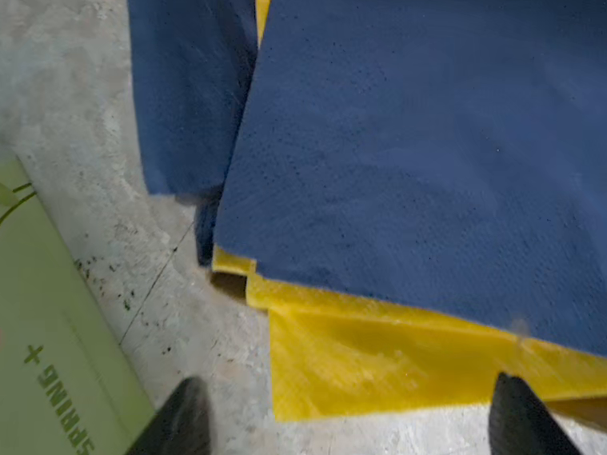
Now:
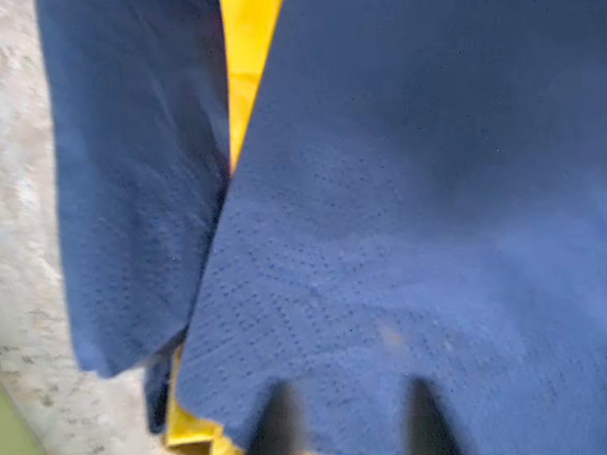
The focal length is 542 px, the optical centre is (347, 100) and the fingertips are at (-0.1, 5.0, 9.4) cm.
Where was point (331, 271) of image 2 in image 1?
[334, 137]
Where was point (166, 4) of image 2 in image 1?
out of view
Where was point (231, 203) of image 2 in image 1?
[256, 82]
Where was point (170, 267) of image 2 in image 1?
[213, 126]
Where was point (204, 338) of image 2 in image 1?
[237, 190]
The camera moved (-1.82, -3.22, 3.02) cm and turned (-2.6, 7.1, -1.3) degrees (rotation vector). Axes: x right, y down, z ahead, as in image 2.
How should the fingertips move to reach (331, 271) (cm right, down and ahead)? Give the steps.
Match in image 1: (334, 137)
Lens distortion: small
Without the rotation = (334, 137) rotated by (2.6, -7.1, 1.3) degrees = (266, 112)
Shift in y = 112 - 271 = -159 px
Pixels from centre = 112 - 100 = 12 px
Depth = (focal length · move down - pixels from centre · move ahead) / shift = (542 · (-3.22) - 12 · 3.02) / (-159) = (-1745.24 - 36.24) / (-159) = -1781.48 / (-159) = 11.2 cm
Right of the camera ≈ -0.3 cm
Down from the camera ≈ 3.3 cm
Offset = (right, down, depth) - fingertips = (-0.3, 3.3, 11.2) - (-0.1, 5.0, 9.4) = (-0.2, -1.7, 1.8) cm
Between the fingers? no
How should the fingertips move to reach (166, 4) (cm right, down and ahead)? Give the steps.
Match in image 1: out of view, so can't triangulate
Depth ≈ 10.5 cm
Right of the camera = (x - centre x) · depth / focal length = (166 - 347) · 10.5 / 542 = -3.5 cm
Down from the camera = (y - centre y) · depth / focal length = (4 - 100) · 10.5 / 542 = -1.9 cm
Offset = (right, down, depth) - fingertips = (-3.5, -1.9, 10.5) - (-0.1, 5.0, 9.4) = (-3.4, -6.9, 1.1) cm
Between the fingers? no
